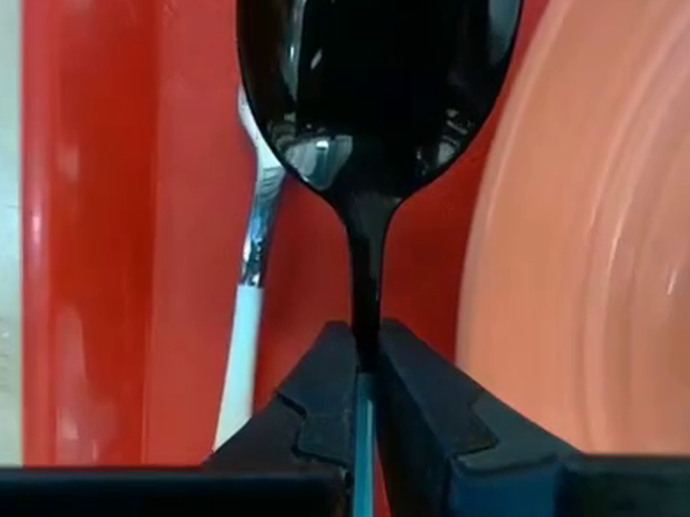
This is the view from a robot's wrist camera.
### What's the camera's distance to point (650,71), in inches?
Looks like 3.8 in.

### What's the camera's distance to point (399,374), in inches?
Looks like 3.2 in.

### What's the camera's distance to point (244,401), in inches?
Looks like 5.4 in.

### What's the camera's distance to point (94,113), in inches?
Looks like 5.0 in.

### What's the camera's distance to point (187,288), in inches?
Looks like 5.5 in.

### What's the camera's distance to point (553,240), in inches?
Looks like 3.9 in.

